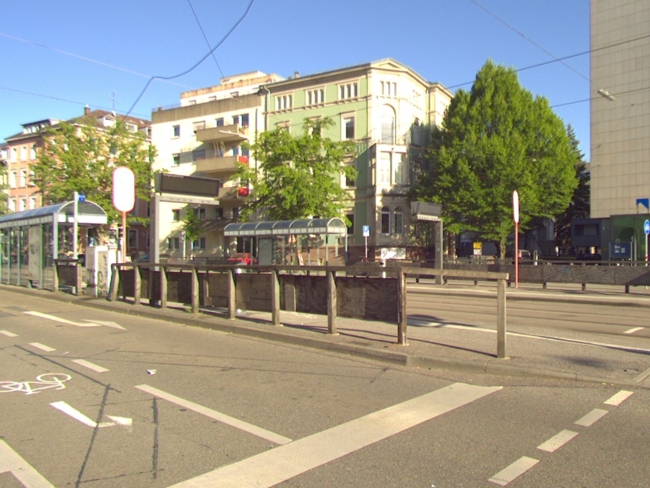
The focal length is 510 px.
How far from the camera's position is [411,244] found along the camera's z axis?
42.4 metres

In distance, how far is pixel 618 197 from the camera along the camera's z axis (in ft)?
117

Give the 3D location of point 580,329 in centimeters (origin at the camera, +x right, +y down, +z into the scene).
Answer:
(431, 141, 821)

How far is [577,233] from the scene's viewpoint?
7030 centimetres

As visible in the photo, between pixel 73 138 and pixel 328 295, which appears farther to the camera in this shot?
pixel 73 138

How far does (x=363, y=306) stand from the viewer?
765 centimetres

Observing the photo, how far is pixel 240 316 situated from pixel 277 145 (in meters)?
27.8

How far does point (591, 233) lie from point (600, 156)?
36916 mm

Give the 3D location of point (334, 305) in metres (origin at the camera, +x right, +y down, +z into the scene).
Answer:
(0.17, 0.94, 8.13)

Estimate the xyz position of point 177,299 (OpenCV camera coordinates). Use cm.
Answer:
(-327, 121, 1193)

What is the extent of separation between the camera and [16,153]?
70.3m

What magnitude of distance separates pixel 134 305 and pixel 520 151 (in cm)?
2713

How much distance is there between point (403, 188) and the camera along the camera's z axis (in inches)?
1573

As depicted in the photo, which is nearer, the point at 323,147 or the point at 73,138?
the point at 323,147

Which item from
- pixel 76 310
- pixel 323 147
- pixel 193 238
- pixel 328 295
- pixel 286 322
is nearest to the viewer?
pixel 328 295

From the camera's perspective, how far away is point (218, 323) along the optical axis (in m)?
9.65

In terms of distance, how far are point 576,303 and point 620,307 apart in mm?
1233

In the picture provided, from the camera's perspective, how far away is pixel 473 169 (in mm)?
32920

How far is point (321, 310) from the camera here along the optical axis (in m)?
8.36

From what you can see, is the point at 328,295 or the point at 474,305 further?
the point at 474,305

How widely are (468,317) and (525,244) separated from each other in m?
60.8

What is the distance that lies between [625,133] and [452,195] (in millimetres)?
13559

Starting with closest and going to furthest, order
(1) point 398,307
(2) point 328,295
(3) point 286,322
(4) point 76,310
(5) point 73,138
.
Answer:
(1) point 398,307 → (2) point 328,295 → (3) point 286,322 → (4) point 76,310 → (5) point 73,138
